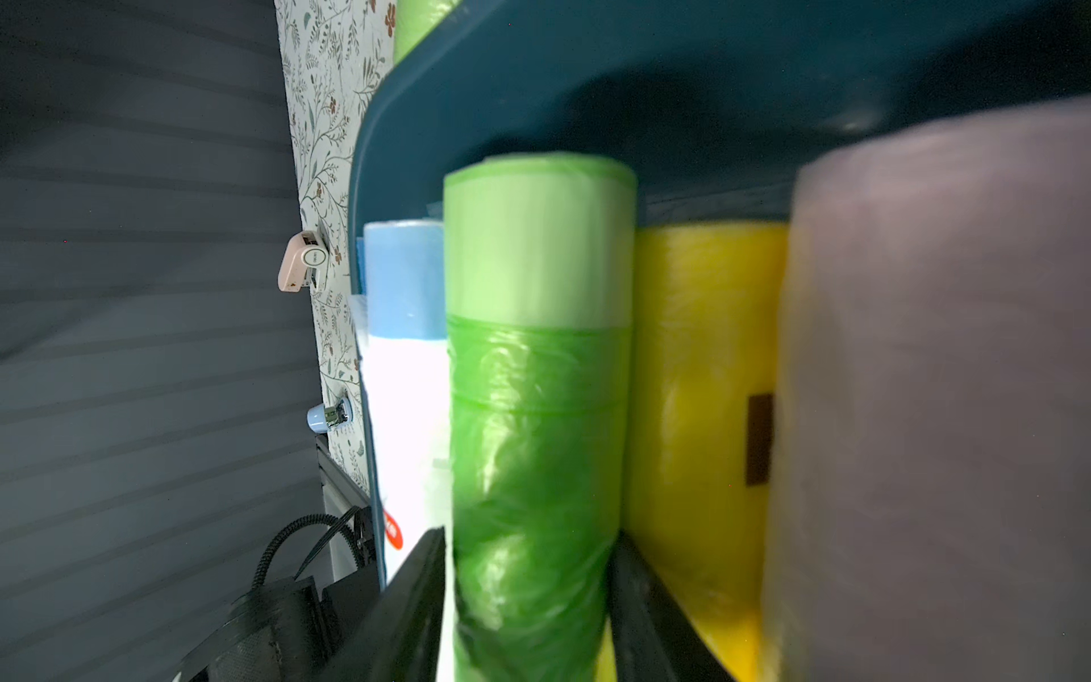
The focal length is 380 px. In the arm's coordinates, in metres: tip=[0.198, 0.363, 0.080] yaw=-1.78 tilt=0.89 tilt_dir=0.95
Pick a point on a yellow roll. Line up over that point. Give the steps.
Yellow roll: pixel (710, 268)
Spot straight below the gripper: (531, 553)
Error right in the image ≈ 0.029 m
Error up in the image ≈ 0.065 m
Image right, in the arm's axes = (cos(yaw), sin(yaw)) = (cos(-1.78), sin(-1.78)) = (-0.208, -0.978)
Image up, in the arm's axes = (-sin(yaw), cos(yaw)) = (0.978, -0.208)
Move = error right × image right + error up × image up = 0.029 × (-0.208, -0.978) + 0.065 × (0.978, -0.208) = (0.058, -0.042) m
New position = tip + move = (0.198, 0.363) + (0.058, -0.042) = (0.256, 0.321) m
Distance to move = √(0.058² + (-0.042)²) = 0.072 m
Lined up before moving (within 0.02 m)? 0.072 ≥ 0.02, so no
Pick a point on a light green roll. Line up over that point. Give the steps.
Light green roll: pixel (540, 216)
Spot straight below the gripper: (531, 553)
Error right in the image ≈ 0.018 m
Error up in the image ≈ 0.072 m
Image right, in the arm's axes = (cos(yaw), sin(yaw)) = (cos(-1.78), sin(-1.78)) = (-0.208, -0.978)
Image up, in the arm's axes = (-sin(yaw), cos(yaw)) = (0.978, -0.208)
Move = error right × image right + error up × image up = 0.018 × (-0.208, -0.978) + 0.072 × (0.978, -0.208) = (0.067, -0.033) m
New position = tip + move = (0.198, 0.363) + (0.067, -0.033) = (0.265, 0.330) m
Distance to move = √(0.067² + (-0.033)²) = 0.075 m
Lined up before moving (within 0.02 m)? 0.075 ≥ 0.02, so no
